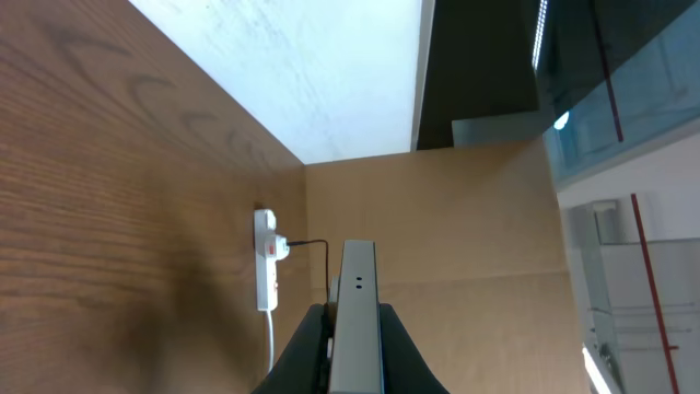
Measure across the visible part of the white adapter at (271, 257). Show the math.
Actual size ≈ 20.4 cm
Endpoints: (270, 210), (274, 308)
Size in pixels = √((274 - 270)² + (308 - 210)²) = 98 px
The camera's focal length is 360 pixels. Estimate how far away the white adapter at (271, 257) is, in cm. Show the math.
Depth = focal length × actual size / size in pixels = 360 × 20.4 / 98 = 74.9 cm
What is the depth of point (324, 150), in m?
1.088
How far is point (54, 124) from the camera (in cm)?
31.4
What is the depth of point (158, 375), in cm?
41.3
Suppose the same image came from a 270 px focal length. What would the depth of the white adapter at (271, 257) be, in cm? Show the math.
Depth = focal length × actual size / size in pixels = 270 × 20.4 / 98 = 56.2 cm
